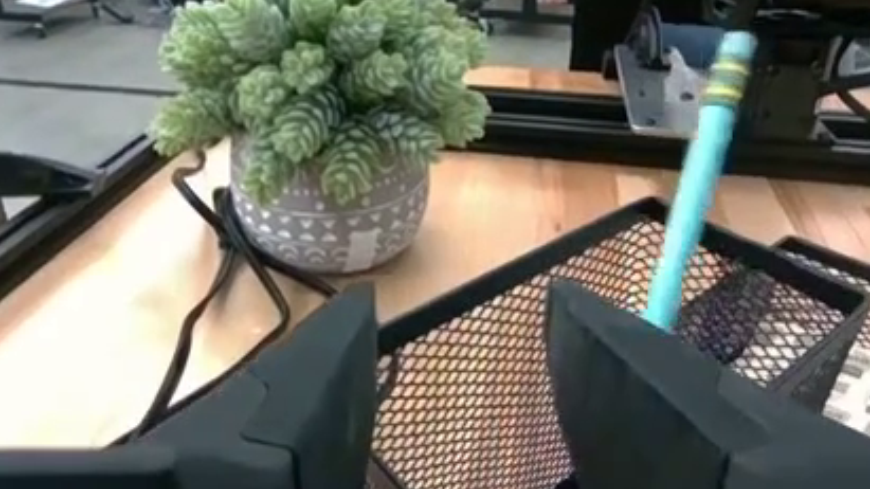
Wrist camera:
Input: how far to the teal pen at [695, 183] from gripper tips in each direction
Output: 53 millimetres to the right / 7 millimetres up / 42 millimetres forward
